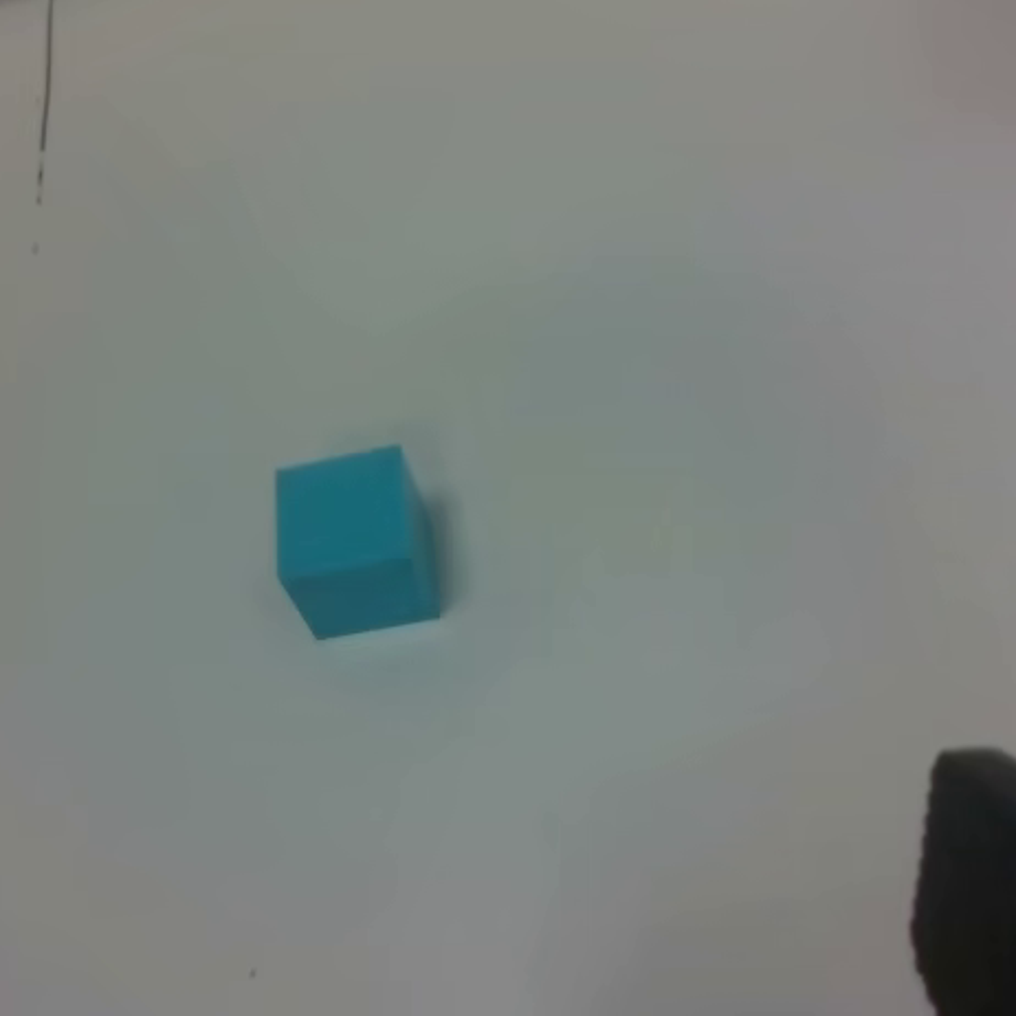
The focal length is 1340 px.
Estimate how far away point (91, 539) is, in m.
0.443
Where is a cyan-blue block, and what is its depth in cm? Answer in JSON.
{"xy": [357, 566], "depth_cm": 36.3}
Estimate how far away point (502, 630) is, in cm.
38.8
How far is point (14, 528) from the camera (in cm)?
45.1
